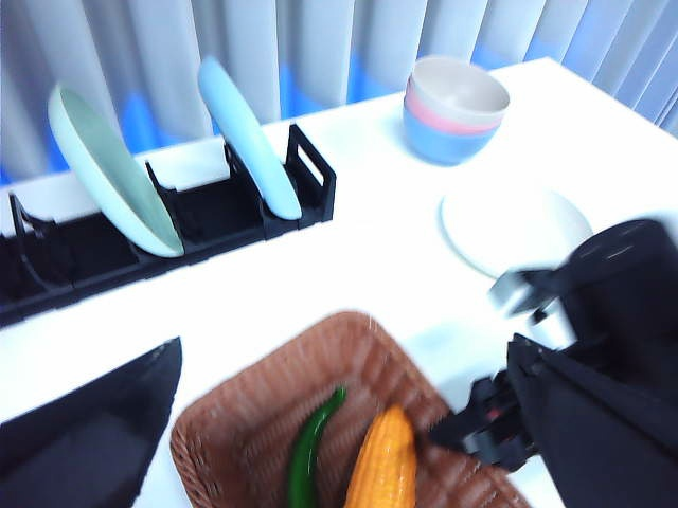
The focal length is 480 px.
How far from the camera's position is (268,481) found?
420mm

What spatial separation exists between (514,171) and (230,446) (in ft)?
2.526

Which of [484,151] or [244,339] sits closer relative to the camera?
[244,339]

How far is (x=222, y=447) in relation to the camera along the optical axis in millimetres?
83

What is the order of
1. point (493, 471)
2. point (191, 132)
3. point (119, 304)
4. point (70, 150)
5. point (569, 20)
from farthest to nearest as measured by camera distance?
point (569, 20)
point (191, 132)
point (119, 304)
point (70, 150)
point (493, 471)

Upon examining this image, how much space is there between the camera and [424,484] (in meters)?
0.424

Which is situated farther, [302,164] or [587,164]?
[587,164]

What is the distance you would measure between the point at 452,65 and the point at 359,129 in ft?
0.600

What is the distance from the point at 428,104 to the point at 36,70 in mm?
503

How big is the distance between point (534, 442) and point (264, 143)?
444 mm

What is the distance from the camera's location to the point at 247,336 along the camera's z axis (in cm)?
53.0

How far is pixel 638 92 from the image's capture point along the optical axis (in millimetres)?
1160

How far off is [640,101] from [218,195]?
1.069 meters

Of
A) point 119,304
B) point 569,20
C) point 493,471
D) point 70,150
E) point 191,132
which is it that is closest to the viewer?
point 493,471

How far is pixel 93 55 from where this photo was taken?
0.594 m

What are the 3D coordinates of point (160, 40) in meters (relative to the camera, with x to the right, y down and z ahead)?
(-0.239, -0.275, 0.621)

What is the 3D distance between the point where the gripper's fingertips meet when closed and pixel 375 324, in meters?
0.351

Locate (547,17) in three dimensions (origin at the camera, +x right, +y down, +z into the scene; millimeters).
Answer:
(412, -490, 996)

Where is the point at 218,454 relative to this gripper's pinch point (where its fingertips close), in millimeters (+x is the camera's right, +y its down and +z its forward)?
(-22, 7, -51)

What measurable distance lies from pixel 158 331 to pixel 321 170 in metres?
0.274

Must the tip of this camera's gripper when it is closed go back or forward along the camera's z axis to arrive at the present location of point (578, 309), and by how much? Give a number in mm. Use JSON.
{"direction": "forward", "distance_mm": 148}

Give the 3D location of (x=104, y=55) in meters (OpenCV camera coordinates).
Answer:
(-0.308, -0.254, 0.615)

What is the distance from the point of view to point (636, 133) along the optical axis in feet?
2.944

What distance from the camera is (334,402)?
1.531 ft

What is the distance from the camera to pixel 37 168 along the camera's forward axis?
65.6cm

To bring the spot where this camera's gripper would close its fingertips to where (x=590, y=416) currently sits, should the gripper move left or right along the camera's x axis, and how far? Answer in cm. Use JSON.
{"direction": "right", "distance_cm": 3.8}

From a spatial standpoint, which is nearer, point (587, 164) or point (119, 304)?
point (119, 304)
